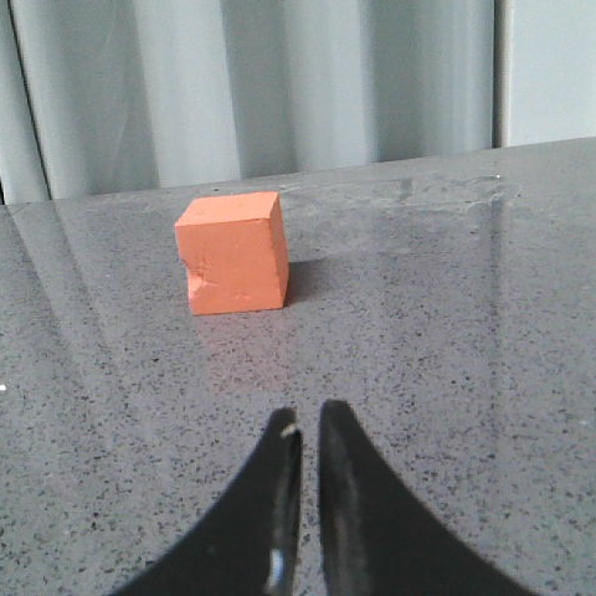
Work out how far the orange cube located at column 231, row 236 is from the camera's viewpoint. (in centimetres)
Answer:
37.0 centimetres
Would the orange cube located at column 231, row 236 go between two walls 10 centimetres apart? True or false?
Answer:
True
